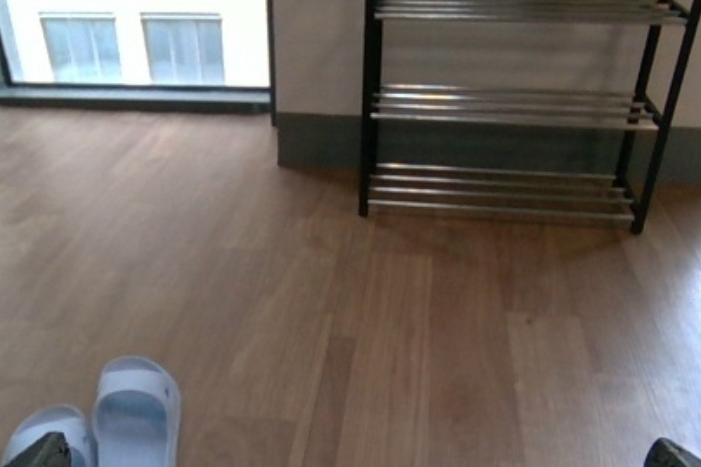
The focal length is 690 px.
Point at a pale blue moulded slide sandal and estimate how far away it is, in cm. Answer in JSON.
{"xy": [136, 414], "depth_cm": 81.7}
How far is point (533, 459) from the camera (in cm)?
78.6
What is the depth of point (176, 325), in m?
0.999
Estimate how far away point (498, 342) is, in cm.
97.4
